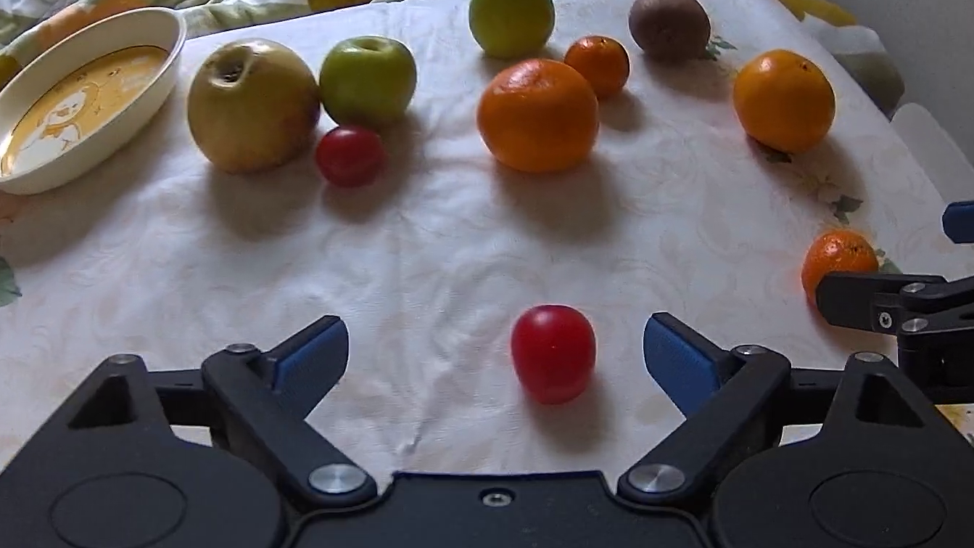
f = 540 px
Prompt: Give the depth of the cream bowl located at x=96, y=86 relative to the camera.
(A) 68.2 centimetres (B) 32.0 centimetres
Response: (B) 32.0 centimetres

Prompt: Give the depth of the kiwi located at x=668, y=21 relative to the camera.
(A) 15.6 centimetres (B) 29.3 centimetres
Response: (B) 29.3 centimetres

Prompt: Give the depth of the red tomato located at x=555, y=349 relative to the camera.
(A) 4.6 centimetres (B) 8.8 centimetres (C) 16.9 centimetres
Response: (C) 16.9 centimetres

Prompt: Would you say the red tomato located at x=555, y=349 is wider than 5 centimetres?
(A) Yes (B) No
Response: (B) No

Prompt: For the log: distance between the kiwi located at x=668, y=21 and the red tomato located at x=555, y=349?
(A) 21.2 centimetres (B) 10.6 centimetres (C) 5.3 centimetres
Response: (A) 21.2 centimetres

